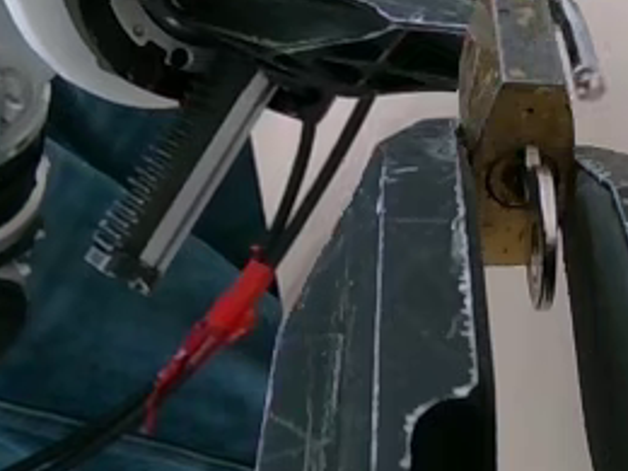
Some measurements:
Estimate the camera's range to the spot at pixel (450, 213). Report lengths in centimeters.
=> It's about 7.6 cm away.
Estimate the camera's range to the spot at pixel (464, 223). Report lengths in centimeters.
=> It's about 7.5 cm away.
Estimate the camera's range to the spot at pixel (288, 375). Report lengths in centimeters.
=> It's about 6.7 cm away.
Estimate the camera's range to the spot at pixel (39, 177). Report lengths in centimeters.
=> It's about 33.4 cm away.
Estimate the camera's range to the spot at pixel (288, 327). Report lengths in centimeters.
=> It's about 7.1 cm away.
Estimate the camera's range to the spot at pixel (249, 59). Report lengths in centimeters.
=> It's about 17.1 cm away.
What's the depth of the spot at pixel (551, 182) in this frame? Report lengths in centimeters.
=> Approximately 9.2 cm.
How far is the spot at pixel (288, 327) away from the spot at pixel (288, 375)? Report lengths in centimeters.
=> Best guess: 0.5 cm.
